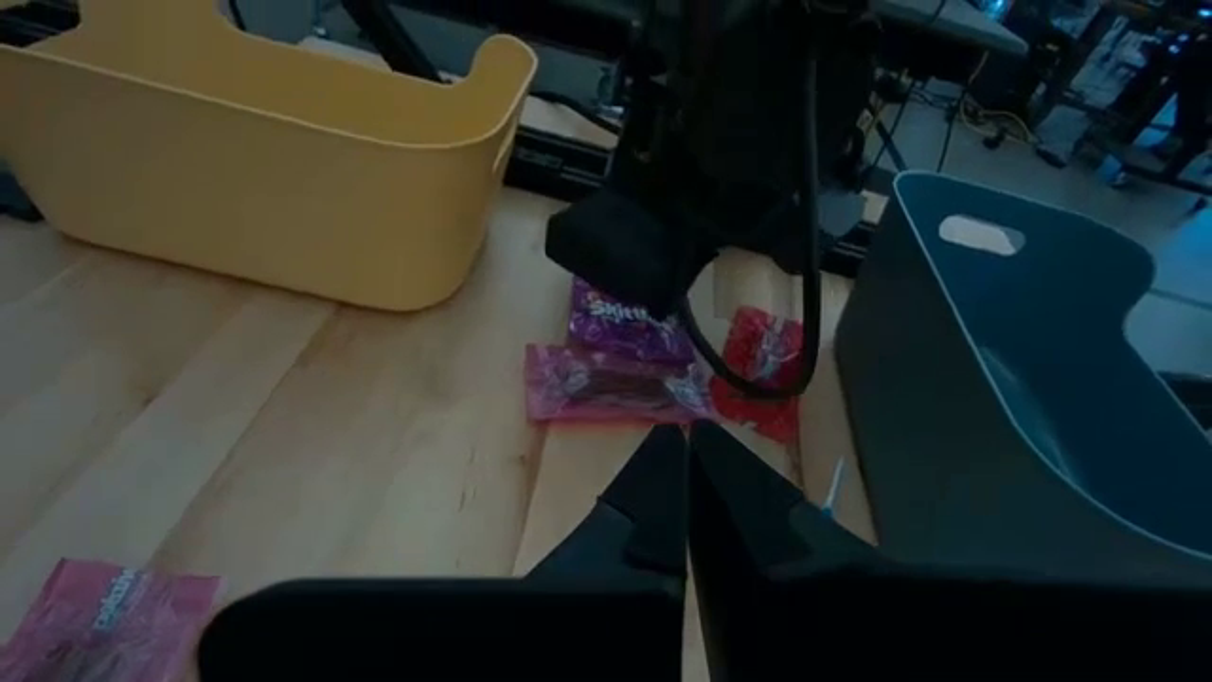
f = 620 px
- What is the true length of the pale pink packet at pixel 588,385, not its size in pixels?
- 10.8 cm
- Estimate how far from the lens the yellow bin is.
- 28.1 cm
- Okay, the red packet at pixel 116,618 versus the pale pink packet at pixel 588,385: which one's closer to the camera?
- the red packet
